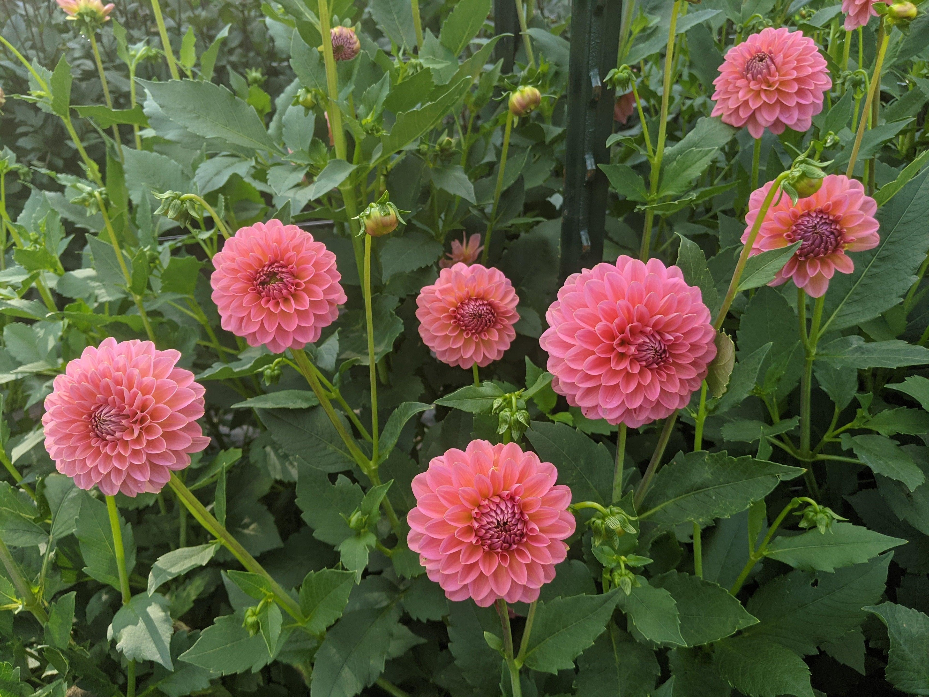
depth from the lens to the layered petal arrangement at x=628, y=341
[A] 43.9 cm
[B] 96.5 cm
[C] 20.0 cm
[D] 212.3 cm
A
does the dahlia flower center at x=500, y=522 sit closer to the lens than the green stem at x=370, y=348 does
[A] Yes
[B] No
A
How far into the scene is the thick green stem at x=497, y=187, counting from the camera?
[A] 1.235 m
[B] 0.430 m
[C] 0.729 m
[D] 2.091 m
C
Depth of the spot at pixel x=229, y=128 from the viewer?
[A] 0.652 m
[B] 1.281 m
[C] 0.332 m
A
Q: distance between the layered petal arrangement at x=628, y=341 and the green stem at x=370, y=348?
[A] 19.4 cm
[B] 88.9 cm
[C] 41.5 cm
A
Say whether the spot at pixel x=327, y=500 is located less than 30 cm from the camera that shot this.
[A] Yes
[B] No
B
